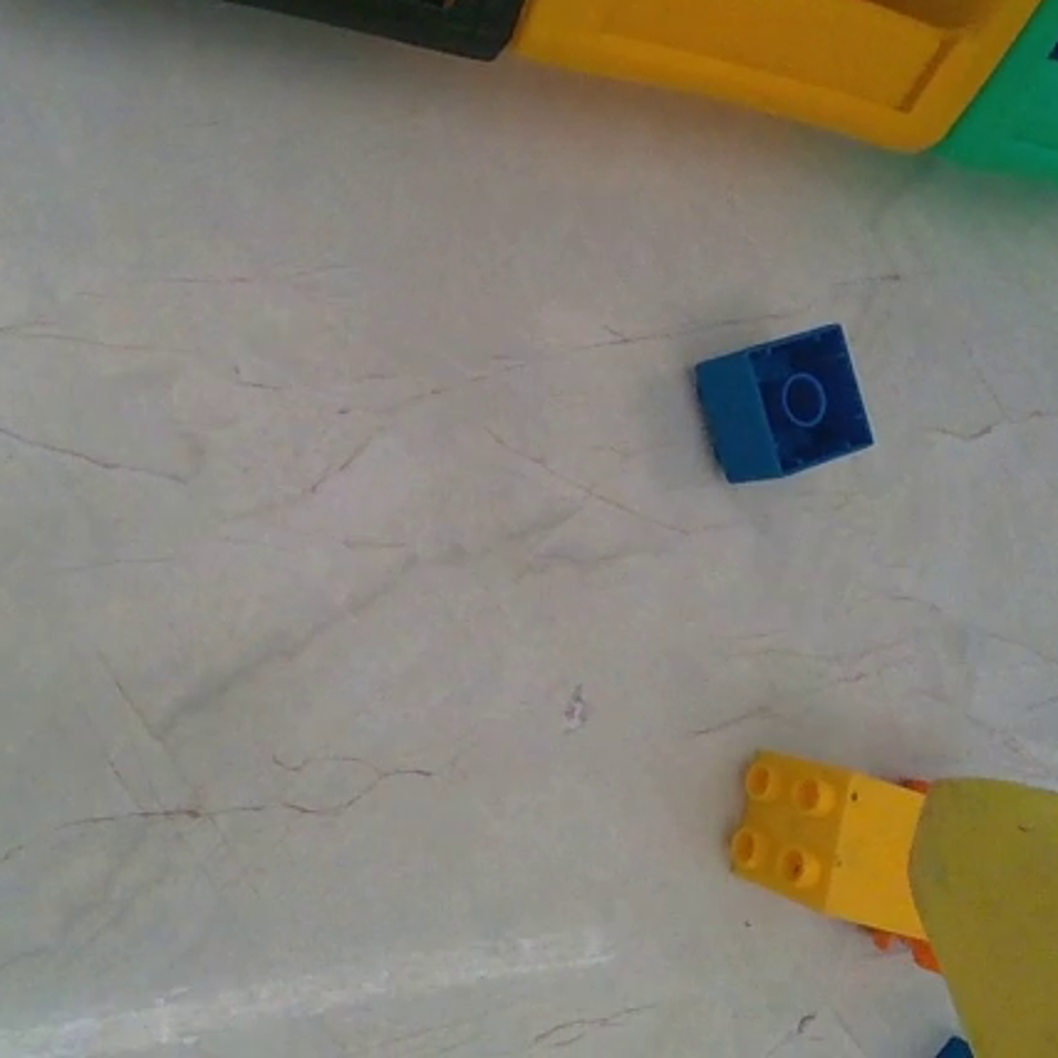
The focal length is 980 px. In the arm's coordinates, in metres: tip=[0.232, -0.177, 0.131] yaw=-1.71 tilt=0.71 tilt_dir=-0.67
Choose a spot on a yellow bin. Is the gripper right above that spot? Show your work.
Yellow bin: pixel (885, 65)
Going straight down, the gripper lands at: (197, 713)
Offset right in the picture: about 0.147 m
Offset up in the picture: about 0.147 m
Picture right, in the arm's axes = (cos(yaw), sin(yaw)) = (cos(-1.71), sin(-1.71)) = (-0.139, -0.990)
Picture up, in the arm's axes = (-sin(yaw), cos(yaw)) = (0.990, -0.139)
Move = offset right * picture right + offset up * picture up = 0.147 * (-0.139, -0.990) + 0.147 * (0.990, -0.139) = (0.125, -0.166) m
New position = tip + move = (0.232, -0.177) + (0.125, -0.166) = (0.357, -0.343) m
Distance to move = sqrt(0.125^2 + (-0.166)^2) = 0.208 m
Lined up (within 0.02 m)? 0.208 >= 0.02, so no
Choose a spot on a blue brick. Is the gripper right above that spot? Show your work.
Blue brick: pixel (781, 402)
Going straight down, the gripper lands at: (197, 713)
Offset right in the picture: about 0.131 m
Offset up in the picture: about 0.069 m
Picture right, in the arm's axes = (cos(yaw), sin(yaw)) = (cos(-1.71), sin(-1.71)) = (-0.139, -0.990)
Picture up, in the arm's axes = (-sin(yaw), cos(yaw)) = (0.990, -0.139)
Move = offset right * picture right + offset up * picture up = 0.131 * (-0.139, -0.990) + 0.069 * (0.990, -0.139) = (0.050, -0.139) m
New position = tip + move = (0.232, -0.177) + (0.050, -0.139) = (0.282, -0.316) m
Distance to move = sqrt(0.050^2 + (-0.139)^2) = 0.148 m
Lined up (within 0.02 m)? 0.148 >= 0.02, so no
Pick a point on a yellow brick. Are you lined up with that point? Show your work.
Yellow brick: pixel (823, 836)
Going straight down, the gripper lands at: (197, 713)
Offset right in the picture: about 0.135 m
Offset up in the picture: about -0.031 m
Picture right, in the arm's axes = (cos(yaw), sin(yaw)) = (cos(-1.71), sin(-1.71)) = (-0.139, -0.990)
Picture up, in the arm's axes = (-sin(yaw), cos(yaw)) = (0.990, -0.139)
Move = offset right * picture right + offset up * picture up = 0.135 * (-0.139, -0.990) + (-0.031) * (0.990, -0.139) = (-0.049, -0.129) m
New position = tip + move = (0.232, -0.177) + (-0.049, -0.129) = (0.183, -0.306) m
Distance to move = sqrt((-0.049)^2 + (-0.129)^2) = 0.138 m
Lined up (within 0.02 m)? 0.138 >= 0.02, so no
